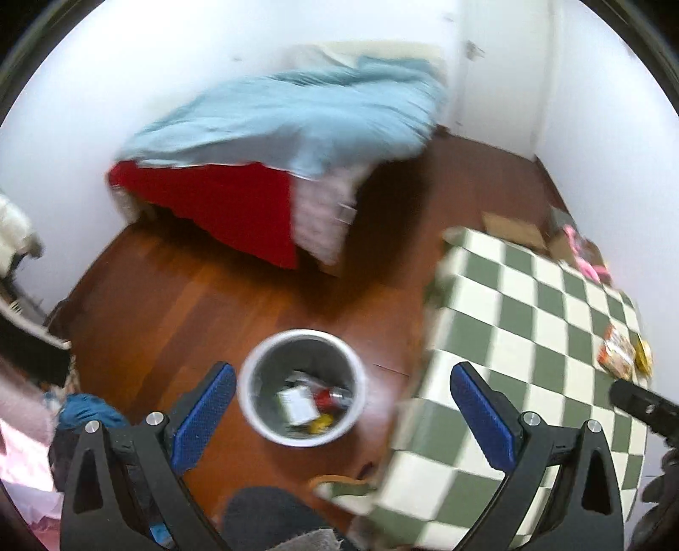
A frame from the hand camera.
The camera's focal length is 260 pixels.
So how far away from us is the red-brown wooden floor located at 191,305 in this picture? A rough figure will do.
It's 96 centimetres away.
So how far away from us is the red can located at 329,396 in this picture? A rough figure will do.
It's 60 centimetres away.
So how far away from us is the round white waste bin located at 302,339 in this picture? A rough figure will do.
It's 58 centimetres away.
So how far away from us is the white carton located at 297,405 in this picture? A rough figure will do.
It's 58 centimetres away.
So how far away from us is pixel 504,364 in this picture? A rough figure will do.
It's 33 centimetres away.
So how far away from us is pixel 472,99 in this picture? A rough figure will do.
It's 176 centimetres away.
